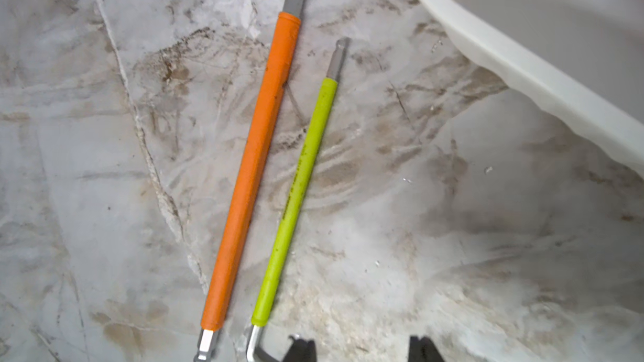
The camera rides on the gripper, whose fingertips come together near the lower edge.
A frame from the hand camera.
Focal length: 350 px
How far left/right, up/down and in/out from the fingertips is the storage box located at column 521, row 50 in millimetres? Just the number. Positive means right and up and forward.

+42, +69, +34

